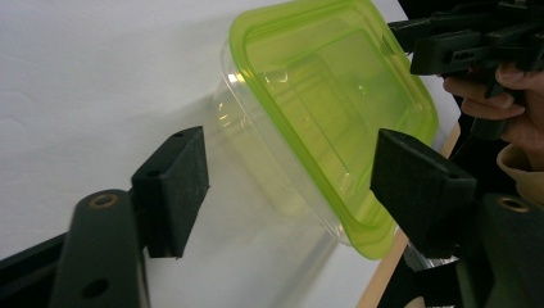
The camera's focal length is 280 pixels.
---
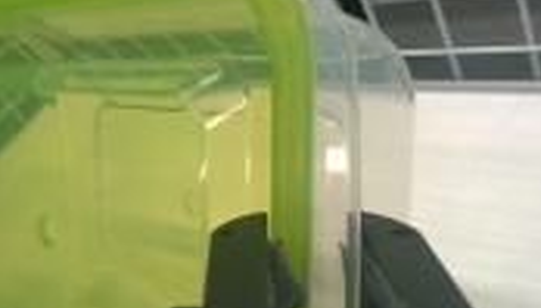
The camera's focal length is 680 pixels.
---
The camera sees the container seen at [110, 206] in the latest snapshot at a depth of 0.191 metres.
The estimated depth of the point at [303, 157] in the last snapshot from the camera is 0.094 metres.
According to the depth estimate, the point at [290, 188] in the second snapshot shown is 0.095 metres from the camera.
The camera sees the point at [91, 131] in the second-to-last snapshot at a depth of 0.109 metres.
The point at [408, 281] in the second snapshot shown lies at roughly 0.082 metres from the camera.
